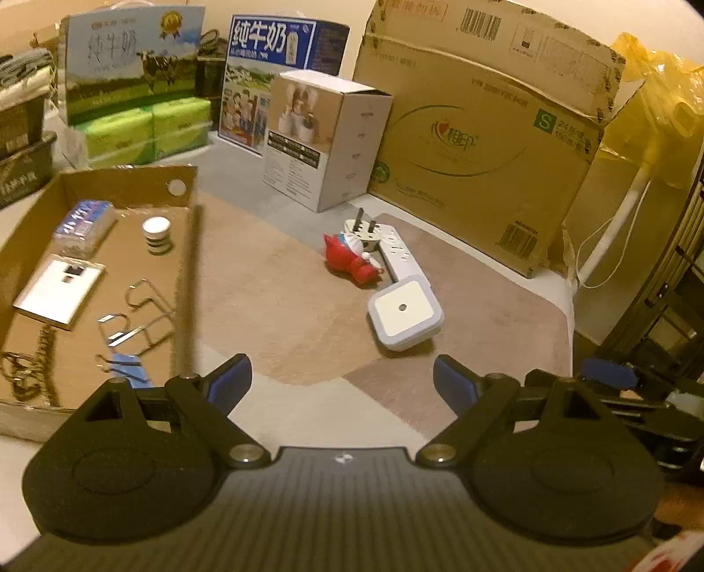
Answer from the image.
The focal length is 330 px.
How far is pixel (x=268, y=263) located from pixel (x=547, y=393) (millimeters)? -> About 326 millimeters
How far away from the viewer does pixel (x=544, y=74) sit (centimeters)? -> About 31.8 centimeters
